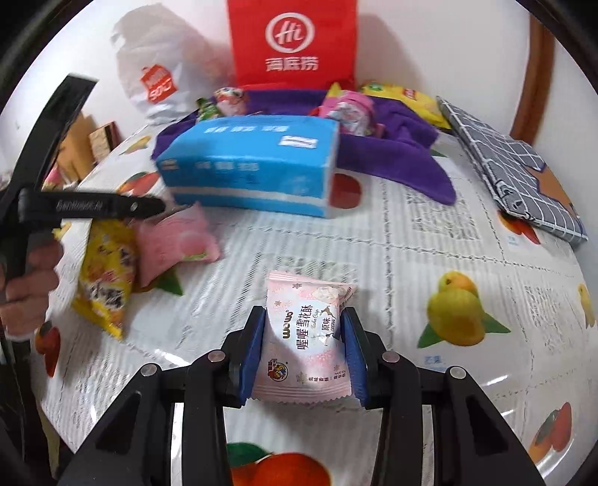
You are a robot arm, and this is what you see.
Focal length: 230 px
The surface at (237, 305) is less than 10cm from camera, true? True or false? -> false
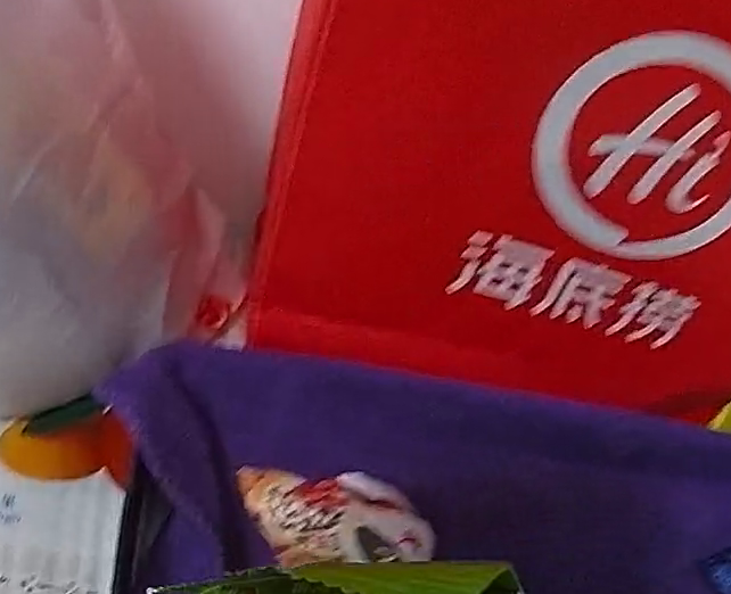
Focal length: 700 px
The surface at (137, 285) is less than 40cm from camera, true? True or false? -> true
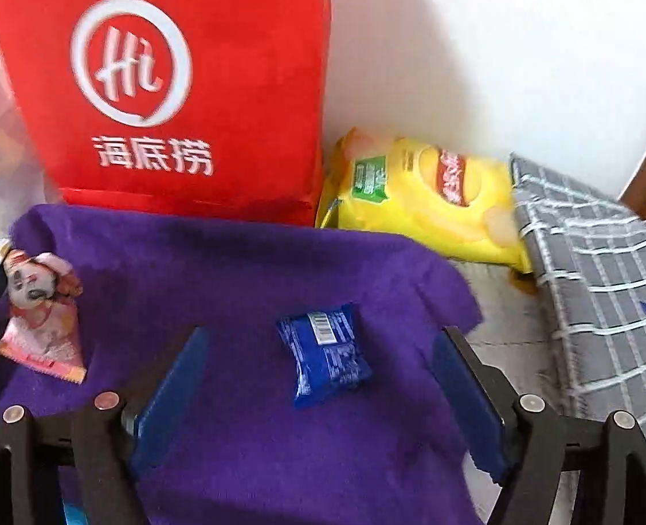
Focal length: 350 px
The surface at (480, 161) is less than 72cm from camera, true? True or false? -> true
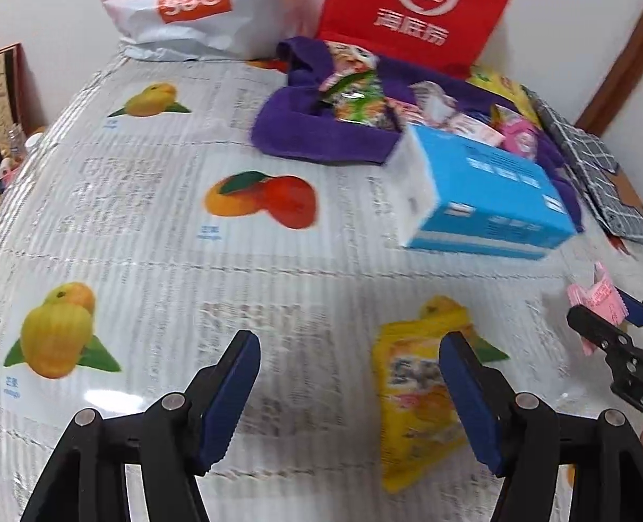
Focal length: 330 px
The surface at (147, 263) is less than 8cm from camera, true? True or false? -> false
